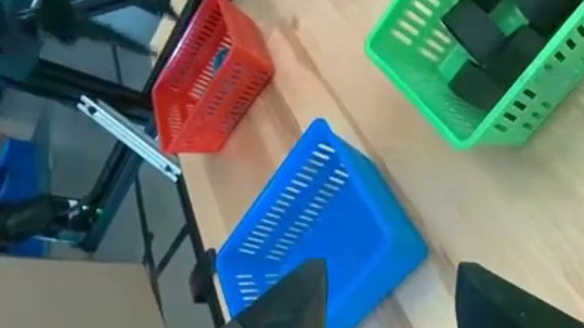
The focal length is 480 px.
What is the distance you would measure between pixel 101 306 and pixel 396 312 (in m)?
2.238

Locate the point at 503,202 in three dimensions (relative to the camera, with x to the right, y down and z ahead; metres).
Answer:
(0.120, 0.022, 0.261)

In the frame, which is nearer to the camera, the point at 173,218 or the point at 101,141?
the point at 173,218

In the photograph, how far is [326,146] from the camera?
334mm

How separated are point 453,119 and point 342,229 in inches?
5.42

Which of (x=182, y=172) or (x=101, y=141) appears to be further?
(x=101, y=141)

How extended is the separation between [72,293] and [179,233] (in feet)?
1.732

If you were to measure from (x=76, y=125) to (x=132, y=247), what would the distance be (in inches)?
54.84

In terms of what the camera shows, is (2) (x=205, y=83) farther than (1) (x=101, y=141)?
No

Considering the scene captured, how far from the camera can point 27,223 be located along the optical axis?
2.373 ft

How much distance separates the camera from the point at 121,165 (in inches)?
29.38

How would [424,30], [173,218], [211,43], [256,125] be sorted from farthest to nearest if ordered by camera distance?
[173,218], [211,43], [256,125], [424,30]

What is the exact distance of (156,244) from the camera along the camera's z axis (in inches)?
102.90

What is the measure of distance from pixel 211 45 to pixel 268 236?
0.270m

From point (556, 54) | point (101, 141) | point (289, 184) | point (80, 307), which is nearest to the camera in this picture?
point (556, 54)

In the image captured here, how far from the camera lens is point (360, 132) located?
14.61 inches

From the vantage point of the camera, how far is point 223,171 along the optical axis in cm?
52.9

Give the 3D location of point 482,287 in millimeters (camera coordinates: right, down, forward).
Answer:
(36, 23, 85)

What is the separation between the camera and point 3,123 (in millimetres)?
3936

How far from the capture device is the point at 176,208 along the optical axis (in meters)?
2.521

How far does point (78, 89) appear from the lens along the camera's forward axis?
624mm

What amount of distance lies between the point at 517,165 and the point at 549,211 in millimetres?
33

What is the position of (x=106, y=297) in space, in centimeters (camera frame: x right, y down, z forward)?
(-86.8, 63.4, 233.4)
